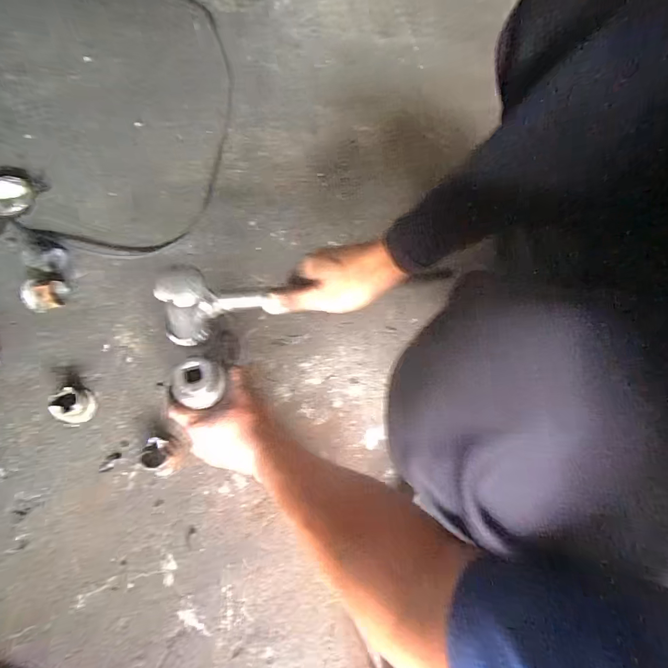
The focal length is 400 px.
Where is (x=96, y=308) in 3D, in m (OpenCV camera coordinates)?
(-0.394, -0.042, 0.671)

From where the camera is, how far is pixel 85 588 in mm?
505

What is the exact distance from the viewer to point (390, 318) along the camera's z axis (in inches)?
27.05

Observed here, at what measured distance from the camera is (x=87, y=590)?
504mm

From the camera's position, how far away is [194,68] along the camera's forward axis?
939 mm

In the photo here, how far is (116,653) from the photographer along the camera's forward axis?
18.97 inches

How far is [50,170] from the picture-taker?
77.3cm

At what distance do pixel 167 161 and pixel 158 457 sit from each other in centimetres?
58.6

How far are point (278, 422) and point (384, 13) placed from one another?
1093mm

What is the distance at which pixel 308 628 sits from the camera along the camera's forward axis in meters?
0.503

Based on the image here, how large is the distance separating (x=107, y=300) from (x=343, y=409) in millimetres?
433

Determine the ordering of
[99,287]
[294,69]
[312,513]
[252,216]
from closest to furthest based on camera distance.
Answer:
[312,513] < [99,287] < [252,216] < [294,69]

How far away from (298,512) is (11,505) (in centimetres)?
45.1

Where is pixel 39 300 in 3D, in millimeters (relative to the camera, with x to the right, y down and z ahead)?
(-465, -52, 638)

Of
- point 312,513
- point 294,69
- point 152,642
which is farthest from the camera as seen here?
point 294,69

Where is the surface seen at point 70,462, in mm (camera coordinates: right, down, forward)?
(-371, 181, 569)

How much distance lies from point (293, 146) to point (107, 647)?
871 mm

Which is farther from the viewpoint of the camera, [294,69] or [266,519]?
[294,69]

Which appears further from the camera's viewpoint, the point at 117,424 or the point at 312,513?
the point at 117,424

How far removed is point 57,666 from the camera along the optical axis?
472 millimetres

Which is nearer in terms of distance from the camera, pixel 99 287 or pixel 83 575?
pixel 83 575

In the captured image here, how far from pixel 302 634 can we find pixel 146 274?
1.925 ft

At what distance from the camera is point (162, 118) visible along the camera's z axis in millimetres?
864
